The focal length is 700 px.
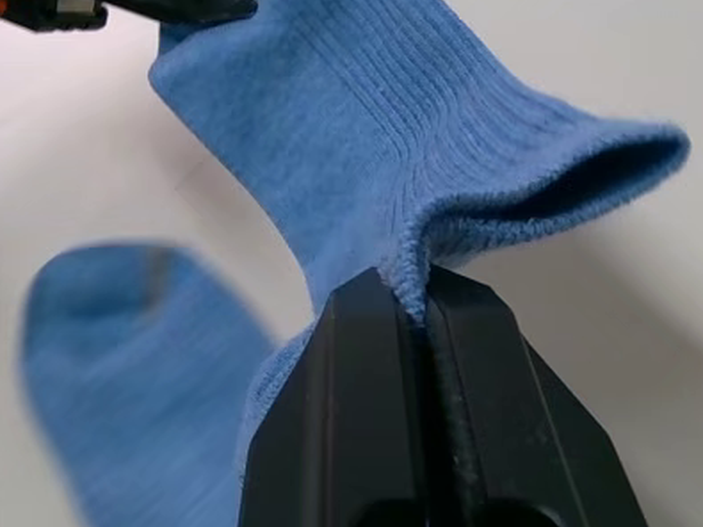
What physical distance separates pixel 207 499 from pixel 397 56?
13.7cm

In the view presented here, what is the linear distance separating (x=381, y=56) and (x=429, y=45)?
0.013 metres

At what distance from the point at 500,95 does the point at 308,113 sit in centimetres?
5.0

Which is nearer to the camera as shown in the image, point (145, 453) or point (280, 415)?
point (280, 415)

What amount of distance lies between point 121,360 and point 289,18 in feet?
0.453

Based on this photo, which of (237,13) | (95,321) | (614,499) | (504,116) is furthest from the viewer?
(95,321)

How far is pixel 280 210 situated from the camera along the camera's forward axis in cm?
15.7

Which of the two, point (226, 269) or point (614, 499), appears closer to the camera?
point (614, 499)

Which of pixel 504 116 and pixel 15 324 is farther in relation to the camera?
pixel 15 324

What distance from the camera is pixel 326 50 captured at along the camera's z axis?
16.5cm

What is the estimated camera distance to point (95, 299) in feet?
0.879

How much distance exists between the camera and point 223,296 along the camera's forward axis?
0.837 ft

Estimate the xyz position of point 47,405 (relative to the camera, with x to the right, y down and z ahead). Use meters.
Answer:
(-0.108, 0.050, 0.249)

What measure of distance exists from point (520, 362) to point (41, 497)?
0.212 m

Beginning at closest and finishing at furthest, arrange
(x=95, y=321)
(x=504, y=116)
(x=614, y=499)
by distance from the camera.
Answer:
(x=614, y=499) < (x=504, y=116) < (x=95, y=321)

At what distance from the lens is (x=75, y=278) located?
275 mm

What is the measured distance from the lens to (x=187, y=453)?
0.719 ft

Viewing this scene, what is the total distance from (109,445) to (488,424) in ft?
0.636

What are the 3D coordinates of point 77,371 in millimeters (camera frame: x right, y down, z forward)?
(-98, 38, 252)

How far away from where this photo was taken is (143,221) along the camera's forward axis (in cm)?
30.1

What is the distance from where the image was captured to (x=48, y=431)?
24.3 cm

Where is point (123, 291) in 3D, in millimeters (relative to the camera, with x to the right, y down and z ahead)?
(-88, 10, 268)

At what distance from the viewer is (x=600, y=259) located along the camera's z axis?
0.200 m
